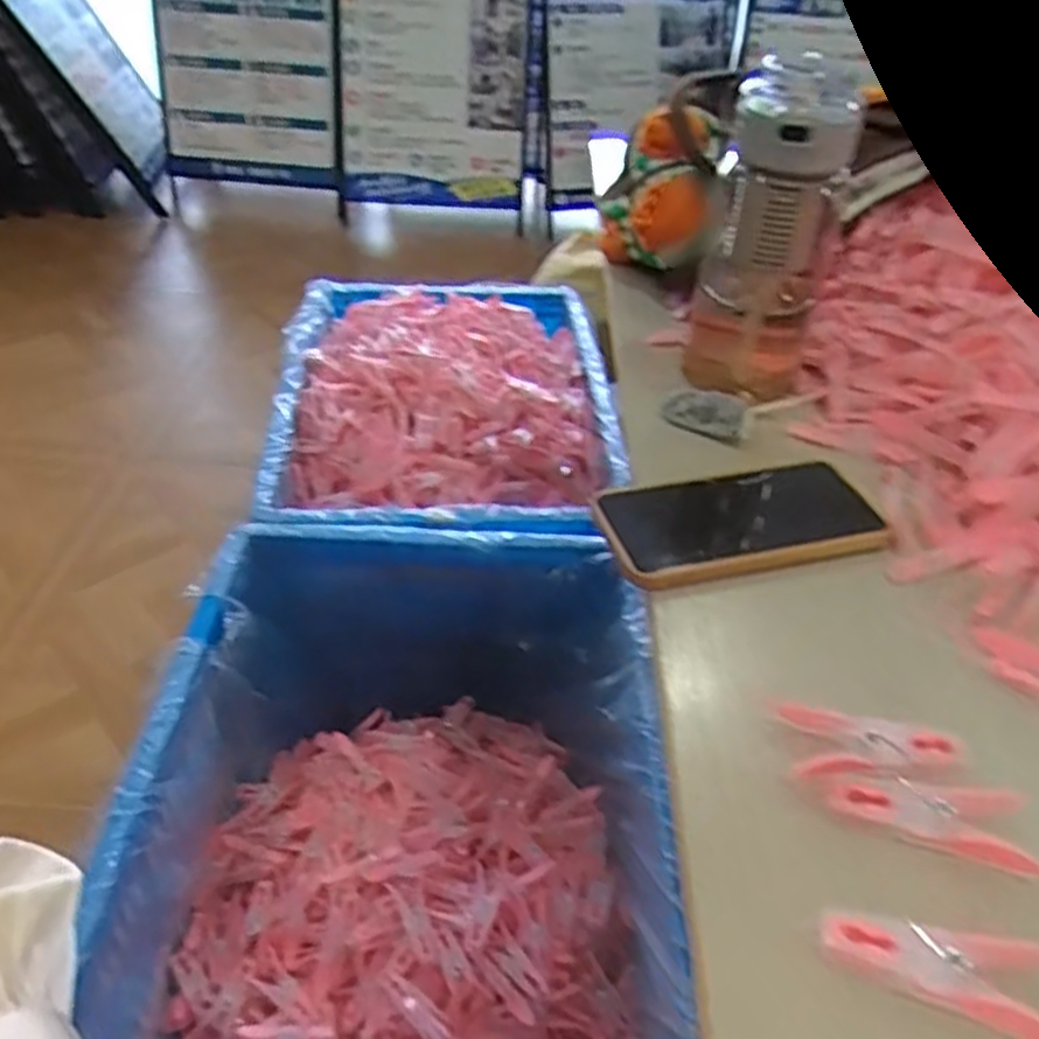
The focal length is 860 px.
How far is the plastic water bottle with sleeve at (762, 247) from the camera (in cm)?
55.3
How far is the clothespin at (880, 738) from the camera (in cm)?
36.8
